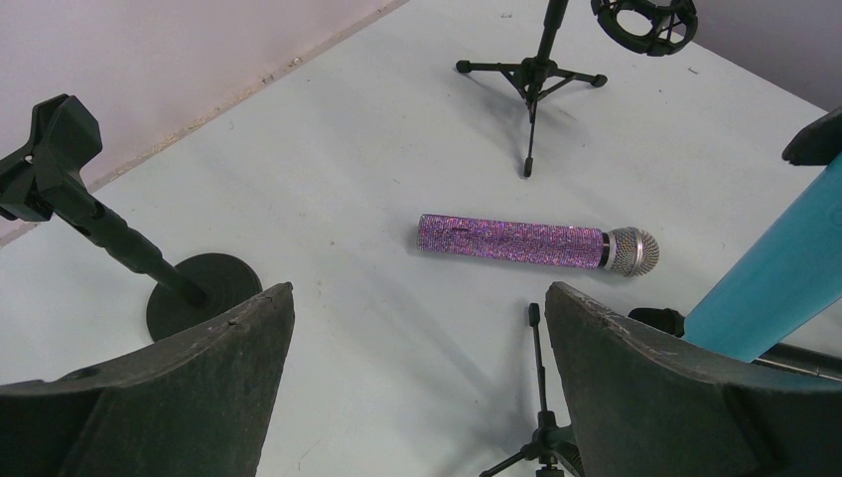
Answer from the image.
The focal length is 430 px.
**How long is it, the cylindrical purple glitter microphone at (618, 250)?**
approx. 0.235 m

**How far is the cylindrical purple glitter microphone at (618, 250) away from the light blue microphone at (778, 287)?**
approx. 0.249 m

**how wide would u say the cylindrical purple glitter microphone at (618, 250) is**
approx. 0.038 m

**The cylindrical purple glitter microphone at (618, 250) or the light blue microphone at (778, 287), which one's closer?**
the light blue microphone

